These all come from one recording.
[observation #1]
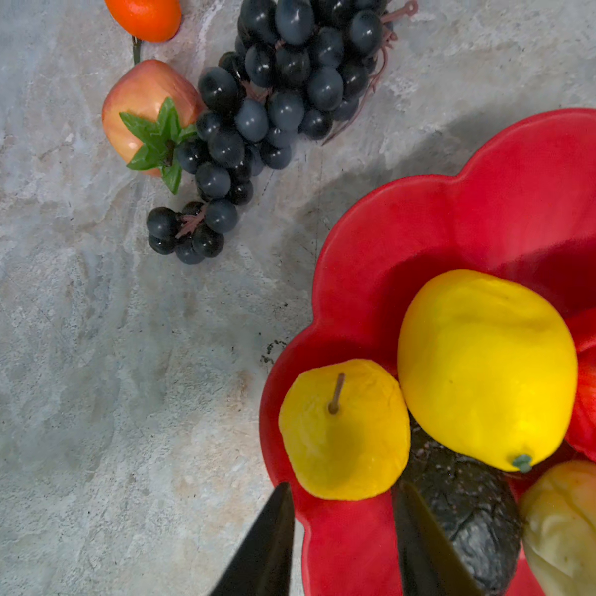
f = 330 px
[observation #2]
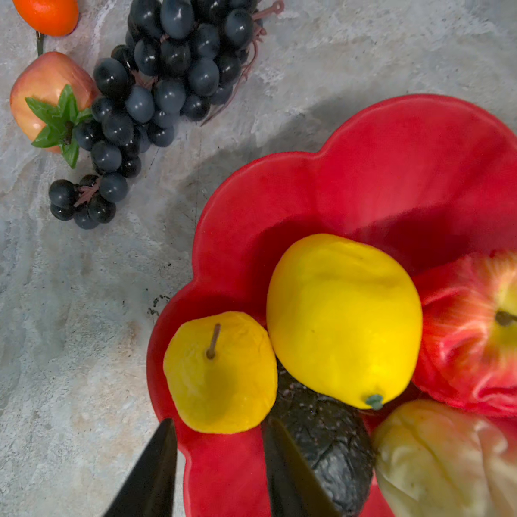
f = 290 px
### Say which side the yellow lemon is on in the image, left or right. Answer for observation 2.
Right.

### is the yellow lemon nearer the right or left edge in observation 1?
Right.

